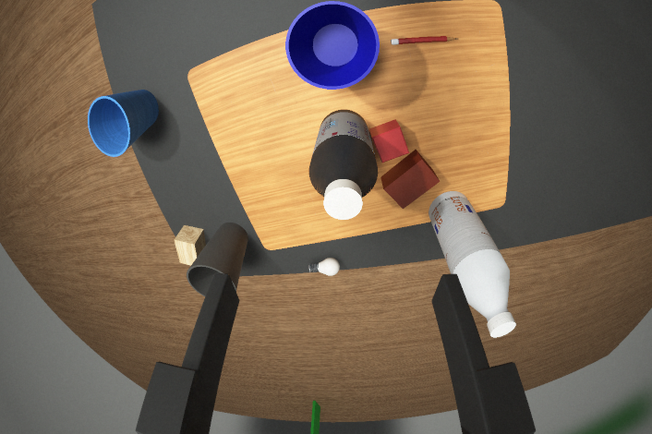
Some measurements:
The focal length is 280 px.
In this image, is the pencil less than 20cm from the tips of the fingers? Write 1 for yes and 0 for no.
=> 0
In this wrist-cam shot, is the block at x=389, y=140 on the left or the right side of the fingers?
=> right
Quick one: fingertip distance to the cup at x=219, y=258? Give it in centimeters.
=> 28.7
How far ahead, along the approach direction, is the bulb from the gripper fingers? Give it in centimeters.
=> 23.3
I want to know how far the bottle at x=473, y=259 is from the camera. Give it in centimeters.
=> 28.8
